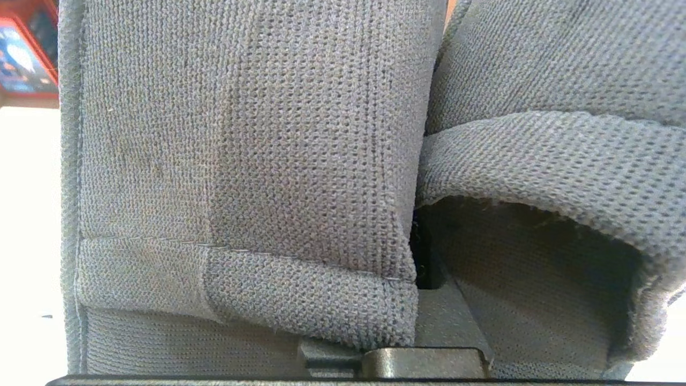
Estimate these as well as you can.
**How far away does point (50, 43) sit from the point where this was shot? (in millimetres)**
~693 mm

